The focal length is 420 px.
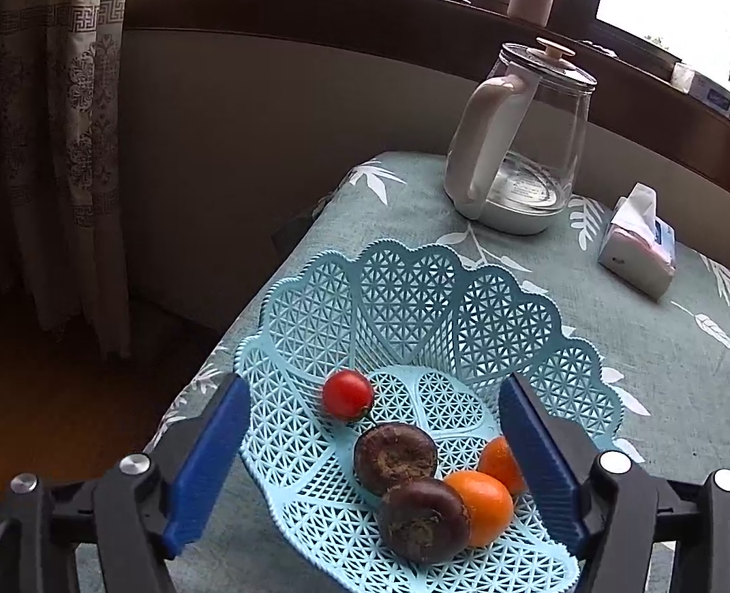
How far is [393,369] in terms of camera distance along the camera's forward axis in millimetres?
262

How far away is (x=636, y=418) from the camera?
0.269 m

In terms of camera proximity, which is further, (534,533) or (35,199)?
(35,199)

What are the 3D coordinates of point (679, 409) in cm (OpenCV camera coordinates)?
(27.2, 10.3, 27.9)

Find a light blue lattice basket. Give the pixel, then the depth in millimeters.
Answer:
(431, 303), 277 millimeters

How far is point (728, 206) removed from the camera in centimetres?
52.8

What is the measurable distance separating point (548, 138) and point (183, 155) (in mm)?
697

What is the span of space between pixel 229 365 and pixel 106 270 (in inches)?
31.24

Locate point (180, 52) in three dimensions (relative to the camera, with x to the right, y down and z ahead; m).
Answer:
(-0.354, -0.457, 0.644)

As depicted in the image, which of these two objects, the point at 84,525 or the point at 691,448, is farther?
the point at 691,448

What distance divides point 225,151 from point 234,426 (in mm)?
751

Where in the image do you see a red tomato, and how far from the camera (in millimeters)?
(347, 395), 216 millimeters

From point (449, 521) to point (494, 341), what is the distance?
0.142 metres

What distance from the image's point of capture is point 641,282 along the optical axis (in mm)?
399

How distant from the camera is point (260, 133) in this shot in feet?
2.317

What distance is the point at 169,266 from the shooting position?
97.0cm

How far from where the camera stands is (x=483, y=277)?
27.3 centimetres

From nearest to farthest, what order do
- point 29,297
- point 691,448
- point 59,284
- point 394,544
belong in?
1. point 394,544
2. point 691,448
3. point 59,284
4. point 29,297

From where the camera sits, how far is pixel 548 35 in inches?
19.55
